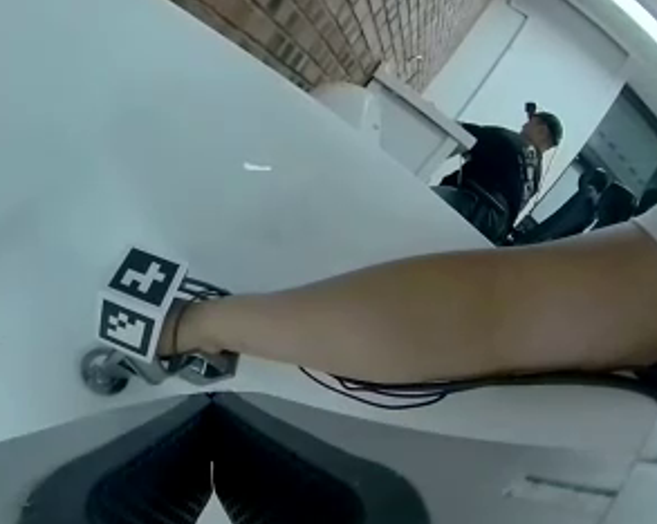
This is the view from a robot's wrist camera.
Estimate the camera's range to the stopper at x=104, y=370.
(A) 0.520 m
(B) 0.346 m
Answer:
B
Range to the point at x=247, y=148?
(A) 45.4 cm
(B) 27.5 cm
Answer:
A
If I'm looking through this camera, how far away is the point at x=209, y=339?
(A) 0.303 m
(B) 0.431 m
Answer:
A
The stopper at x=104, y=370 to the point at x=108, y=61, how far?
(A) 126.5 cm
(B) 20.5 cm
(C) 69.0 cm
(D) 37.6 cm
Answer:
D
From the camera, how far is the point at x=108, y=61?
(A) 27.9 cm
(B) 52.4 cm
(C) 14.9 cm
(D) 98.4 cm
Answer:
A
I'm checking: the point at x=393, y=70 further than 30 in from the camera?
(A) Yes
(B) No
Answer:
A
